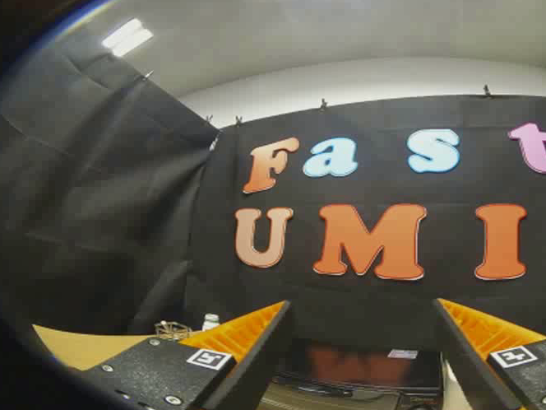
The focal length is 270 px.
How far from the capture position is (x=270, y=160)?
1.139 metres

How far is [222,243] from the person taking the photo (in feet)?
3.798

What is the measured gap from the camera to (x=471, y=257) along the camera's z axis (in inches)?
23.16

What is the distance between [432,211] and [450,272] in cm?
22.6

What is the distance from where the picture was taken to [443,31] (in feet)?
4.326

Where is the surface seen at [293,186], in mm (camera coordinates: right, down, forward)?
(80, -82, 1026)

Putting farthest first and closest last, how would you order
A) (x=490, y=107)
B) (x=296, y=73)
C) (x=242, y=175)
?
(x=296, y=73) → (x=242, y=175) → (x=490, y=107)

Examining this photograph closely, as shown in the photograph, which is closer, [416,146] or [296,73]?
[416,146]

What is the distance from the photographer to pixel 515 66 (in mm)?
1231

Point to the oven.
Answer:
(358,393)

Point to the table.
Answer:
(77, 348)

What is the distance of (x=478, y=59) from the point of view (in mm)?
1420

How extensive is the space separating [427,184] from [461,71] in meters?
1.640

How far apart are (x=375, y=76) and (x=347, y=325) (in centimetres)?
194.3

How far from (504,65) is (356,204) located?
2.149 meters

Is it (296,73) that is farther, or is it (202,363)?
(296,73)

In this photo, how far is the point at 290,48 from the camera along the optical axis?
6.175 ft

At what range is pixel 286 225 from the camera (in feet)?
3.245

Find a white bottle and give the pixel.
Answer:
(210, 321)

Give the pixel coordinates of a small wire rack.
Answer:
[171, 329]

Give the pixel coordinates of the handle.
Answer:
(312, 389)

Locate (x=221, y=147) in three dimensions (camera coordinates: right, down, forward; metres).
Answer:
(-0.290, -0.337, 1.371)
